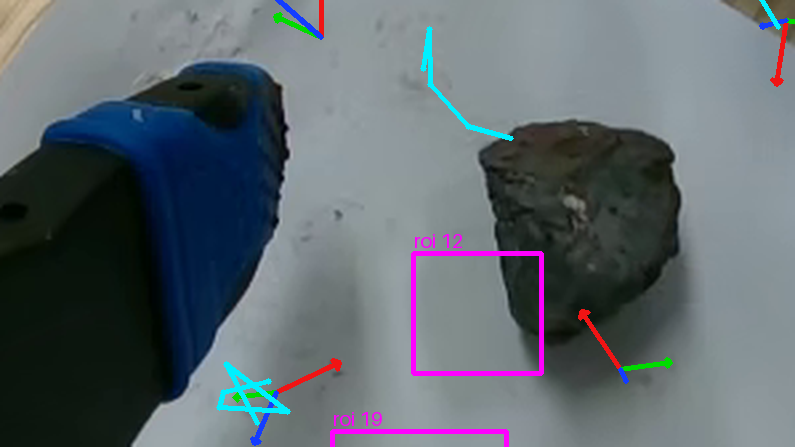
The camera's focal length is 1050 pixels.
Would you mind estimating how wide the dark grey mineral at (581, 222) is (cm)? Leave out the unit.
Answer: 2.3
